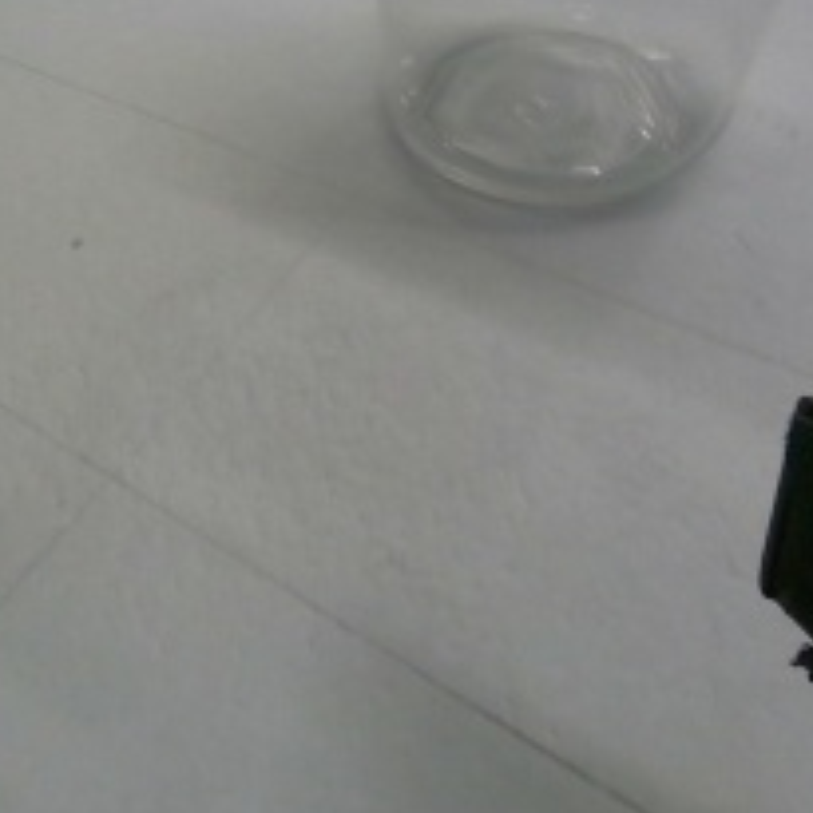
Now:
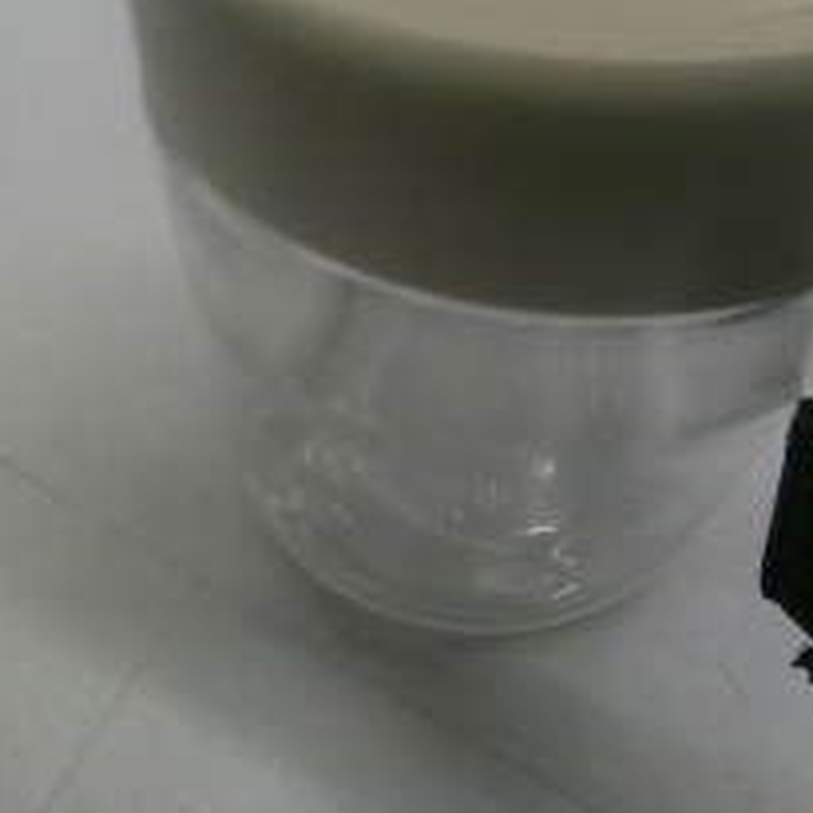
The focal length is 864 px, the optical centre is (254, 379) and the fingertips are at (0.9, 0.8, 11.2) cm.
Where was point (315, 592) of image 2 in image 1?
[436, 186]
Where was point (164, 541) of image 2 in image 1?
[322, 166]
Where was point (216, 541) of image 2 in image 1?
[360, 156]
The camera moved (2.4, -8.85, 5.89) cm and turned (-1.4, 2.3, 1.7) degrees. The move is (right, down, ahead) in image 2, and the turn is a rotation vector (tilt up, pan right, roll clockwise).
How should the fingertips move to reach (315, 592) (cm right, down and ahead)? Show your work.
Same point in image 1: (436, 186)
Lens distortion: small
Corrected for the turn = (436, 186) rotated by (1.4, -2.3, -1.7) degrees = (395, 160)
Shift in y = 160 - 592 = -432 px
Pixels from centre = 160 - 379 = -219 px
Depth = (focal length * move down - pixels from centre * move ahead) / shift = (864 * (-8.85) - (-219) * 5.89) / (-432) = (-7646.4 - (-1289.91)) / (-432) = -6356.49 / (-432) = 14.7 cm
Right of the camera = (x - centre x) * depth / focal length = (315 - 254) * 14.7 / 864 = 1.0 cm
Down from the camera = (y - centre y) * depth / focal length = (592 - 379) * 14.7 / 864 = 3.6 cm
From the fingertips = (right, down, depth) - fingertips = (1.0, 3.6, 14.7) - (0.9, 0.8, 11.2) = (0.1, 2.8, 3.5) cm
Would closing now pinch that exact spot? no
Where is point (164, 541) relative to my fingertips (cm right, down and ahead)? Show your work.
Same point in image 1: (322, 166)
Lens distortion: small
Corrected for the turn = (322, 166) rotated by (1.4, -2.3, -1.7) degrees = (281, 143)
Shift in y = 143 - 541 = -398 px
Pixels from centre = 143 - 379 = -236 px
Depth = (focal length * move down - pixels from centre * move ahead) / shift = (864 * (-8.85) - (-236) * 5.89) / (-398) = (-7646.4 - (-1390.04)) / (-398) = -6256.36 / (-398) = 15.7 cm
Right of the camera = (x - centre x) * depth / focal length = (164 - 254) * 15.7 / 864 = -1.6 cm
Down from the camera = (y - centre y) * depth / focal length = (541 - 379) * 15.7 / 864 = 2.9 cm
From the fingertips = (right, down, depth) - fingertips = (-1.6, 2.9, 15.7) - (0.9, 0.8, 11.2) = (-2.5, 2.1, 4.5) cm
Would closing now pinch that exact spot? no
